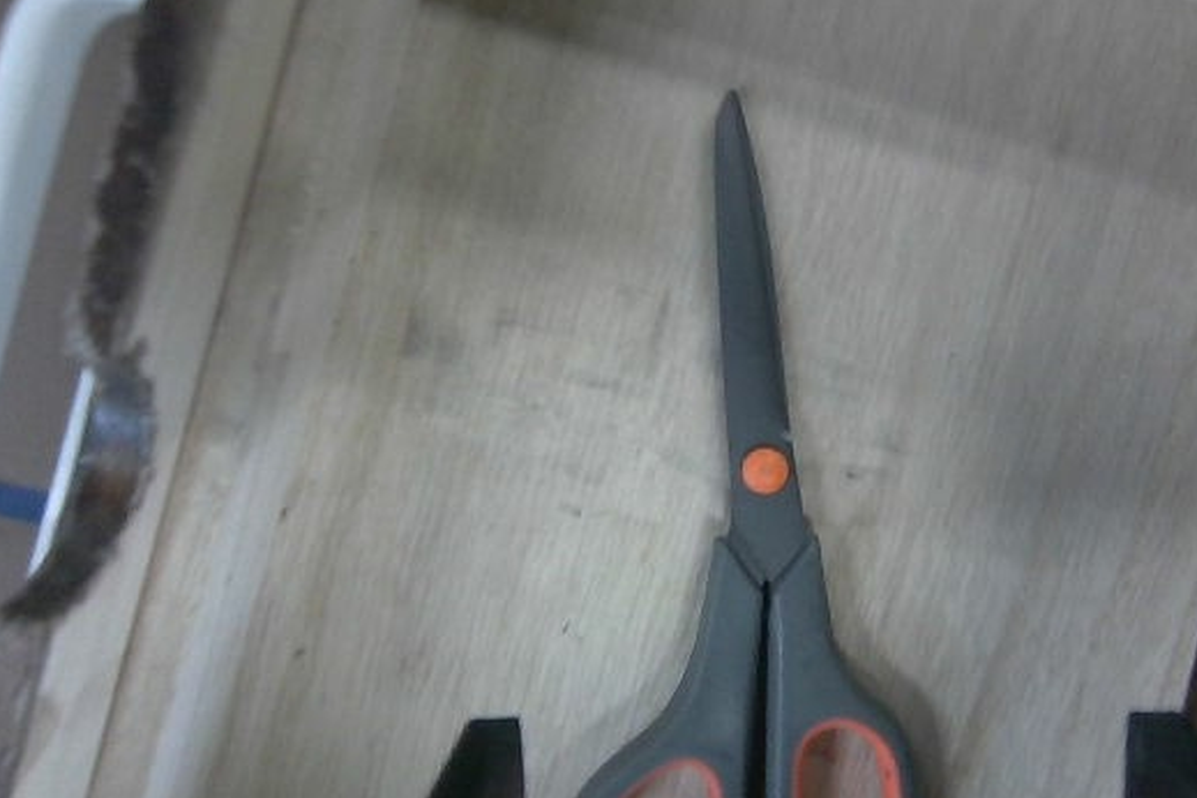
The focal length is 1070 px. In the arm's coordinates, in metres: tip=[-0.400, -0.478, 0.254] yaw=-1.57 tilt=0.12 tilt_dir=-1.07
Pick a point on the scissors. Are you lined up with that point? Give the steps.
Scissors: at (766, 688)
Where the gripper would land: (744, 584)
Error right in the image ≈ 0.005 m
Error up in the image ≈ -0.027 m
Image right, in the arm's axes = (cos(yaw), sin(yaw)) = (cos(-1.57), sin(-1.57)) = (0.001, -1.000)
Image up, in the arm's axes = (-sin(yaw), cos(yaw)) = (1.000, 0.001)
Move = error right * image right + error up * image up = 0.005 * (0.001, -1.000) + (-0.027) * (1.000, 0.001) = (-0.027, -0.005) m
New position = tip + move = (-0.400, -0.478) + (-0.027, -0.005) = (-0.427, -0.483) m
Length of the move = sqrt((-0.027)^2 + (-0.005)^2) = 0.027 m
Lined up (within 0.02 m)? 0.027 >= 0.02, so no
